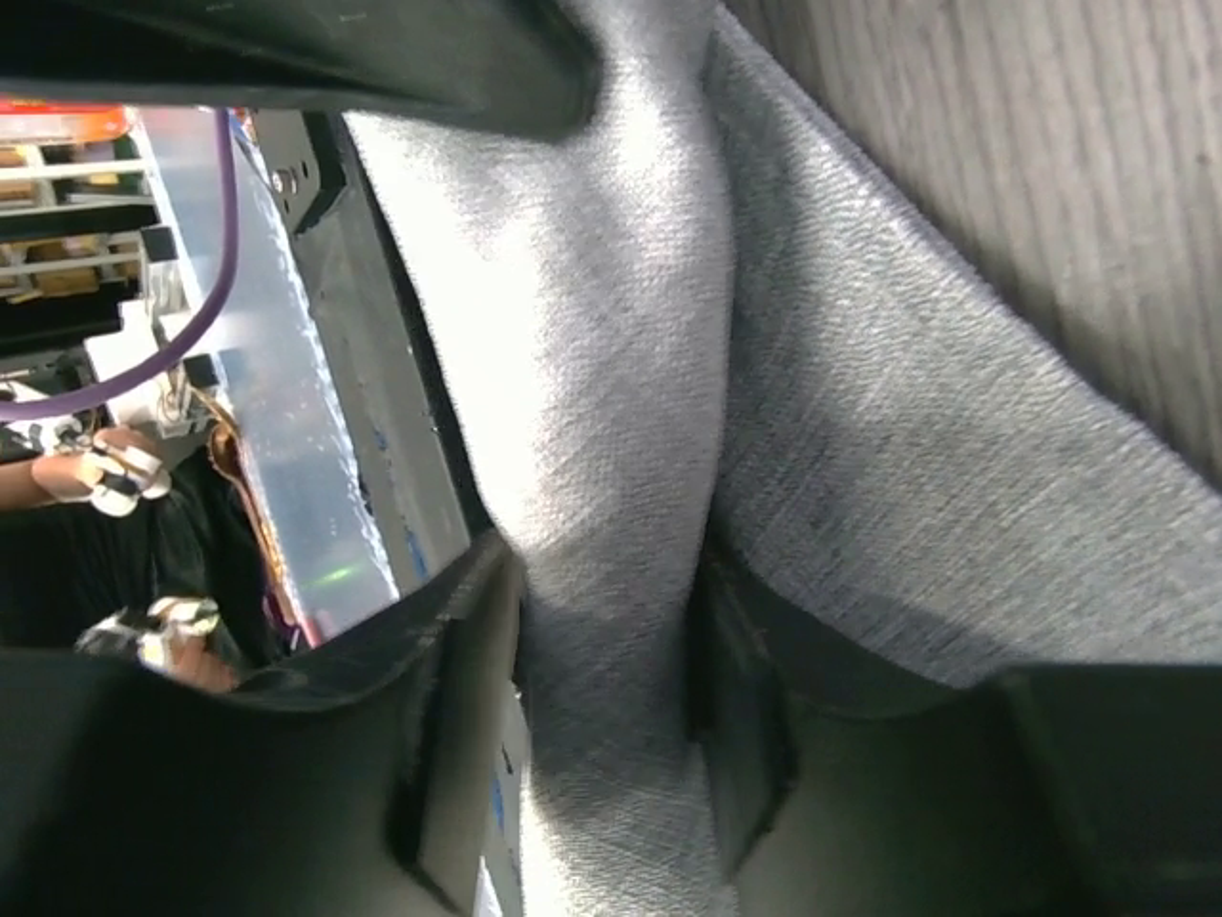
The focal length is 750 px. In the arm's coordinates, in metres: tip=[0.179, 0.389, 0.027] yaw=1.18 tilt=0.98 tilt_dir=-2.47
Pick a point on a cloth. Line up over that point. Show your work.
Cloth: at (923, 478)
Where the gripper would land: (660, 522)
Gap right in the picture ≈ 0.055 m
Gap up in the picture ≈ 0.035 m
Picture right, in the arm's axes = (cos(yaw), sin(yaw)) = (cos(1.18), sin(1.18)) = (0.381, 0.925)
Picture up, in the arm's axes = (-sin(yaw), cos(yaw)) = (-0.925, 0.381)
Move = gap right * picture right + gap up * picture up = 0.055 * (0.381, 0.925) + 0.035 * (-0.925, 0.381) = (-0.011, 0.064) m
Target = tip + move = (0.179, 0.389) + (-0.011, 0.064) = (0.168, 0.453) m
Distance to move = sqrt((-0.011)^2 + 0.064^2) = 0.065 m
Lined up to begin with (within 0.02 m)? 0.065 >= 0.02, so no
